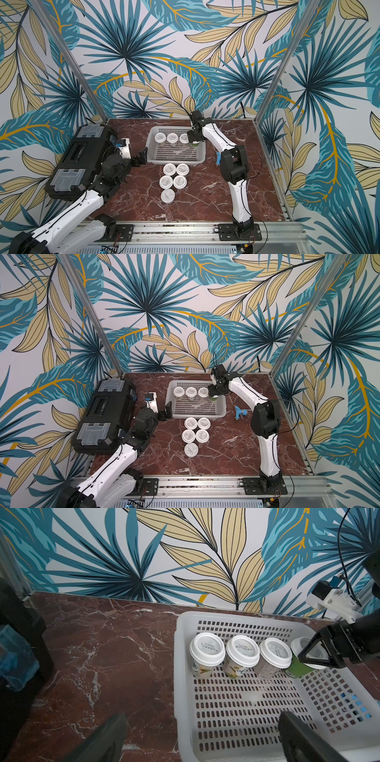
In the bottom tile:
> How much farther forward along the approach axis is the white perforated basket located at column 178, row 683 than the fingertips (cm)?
10.7 cm.
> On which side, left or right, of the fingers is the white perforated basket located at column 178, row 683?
Left.
